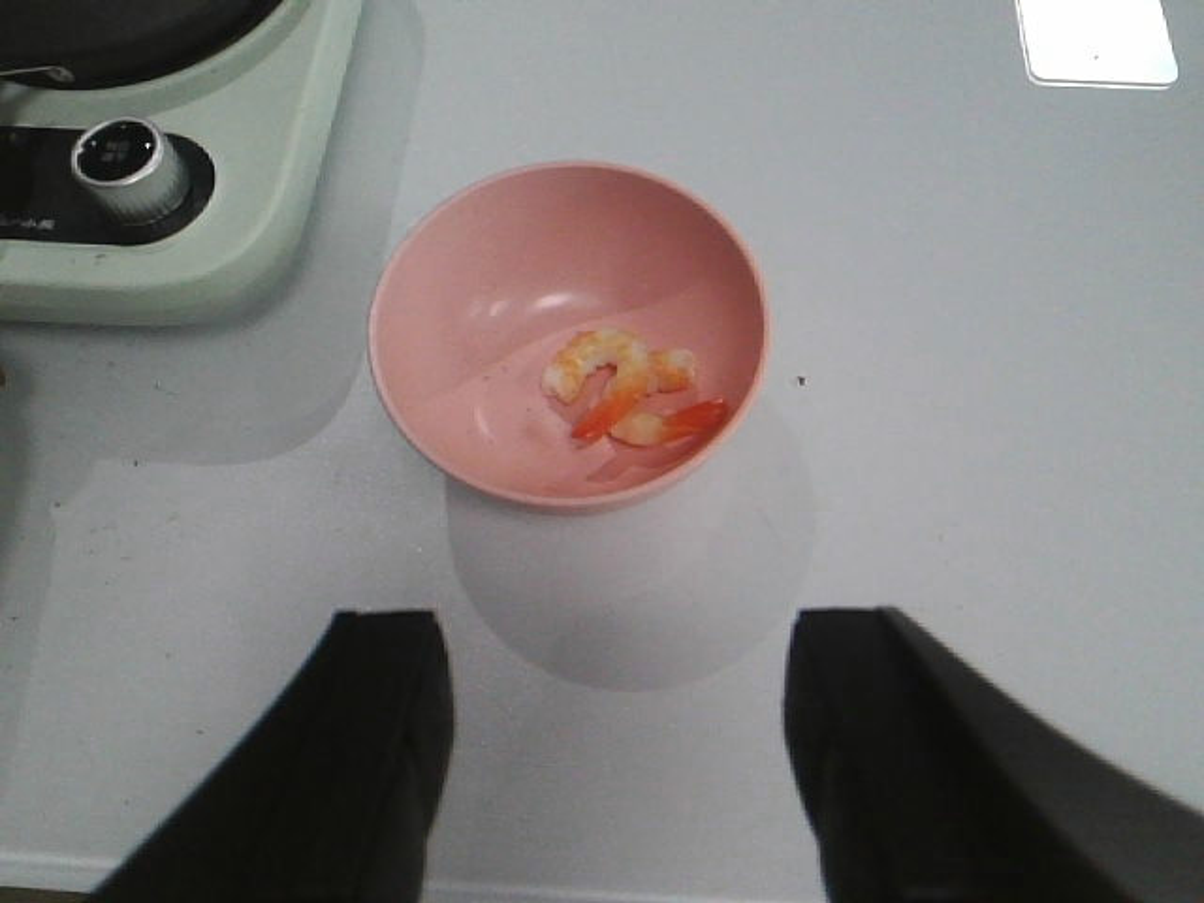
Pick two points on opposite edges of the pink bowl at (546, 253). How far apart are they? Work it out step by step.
Actual span ≈ 13.3 cm
Edges: (369, 337), (766, 337)
Apparent span = 766 - 369 = 397 px
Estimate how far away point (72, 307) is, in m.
0.335
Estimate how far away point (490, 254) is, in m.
0.349
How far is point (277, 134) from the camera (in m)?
0.348
